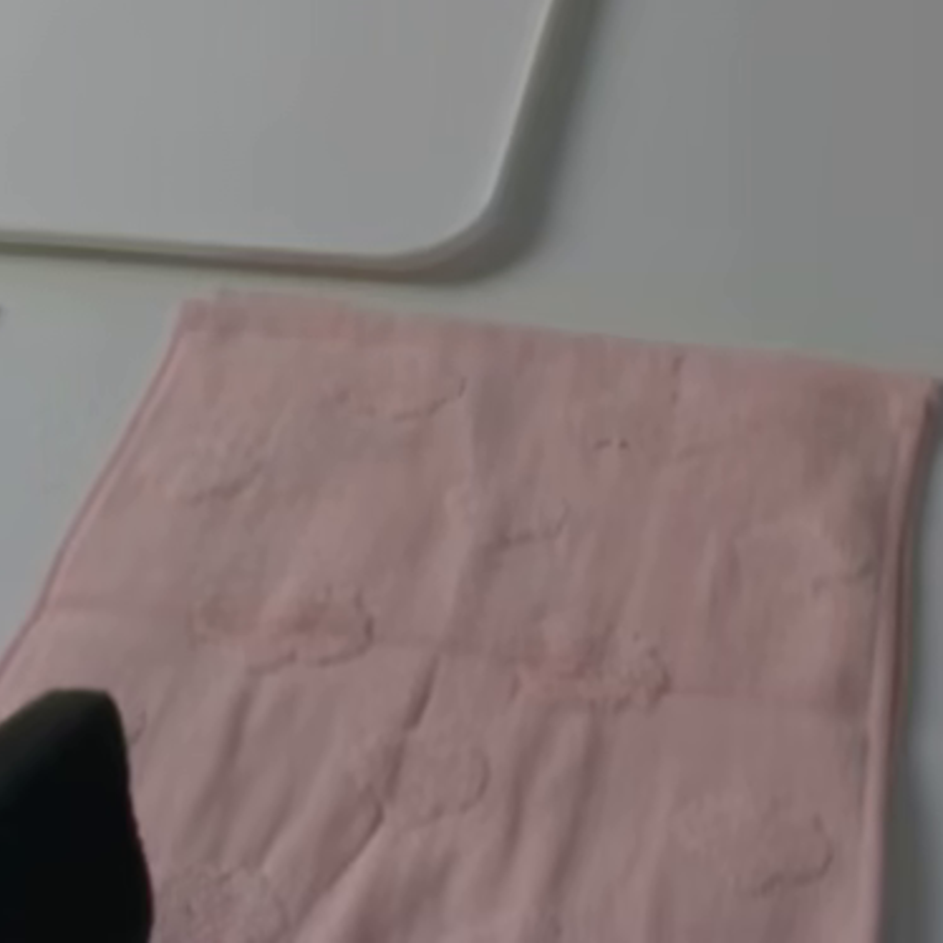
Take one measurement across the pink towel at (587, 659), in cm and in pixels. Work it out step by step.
True span ≈ 23.5 cm
Edges: (42, 599), (896, 693)
Span in the image = sqrt((896 - 42)^2 + (693 - 599)^2) = 859 px
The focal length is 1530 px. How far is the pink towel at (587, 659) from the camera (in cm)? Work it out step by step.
Depth = focal length * true span / span in the image = 1530 * 23.5 / 859 = 41.9 cm
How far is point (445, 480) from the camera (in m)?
0.450
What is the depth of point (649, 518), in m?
0.439
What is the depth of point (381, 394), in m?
0.471
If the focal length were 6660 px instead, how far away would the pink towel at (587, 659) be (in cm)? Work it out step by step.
Depth = focal length * true span / span in the image = 6660 * 23.5 / 859 = 182.2 cm
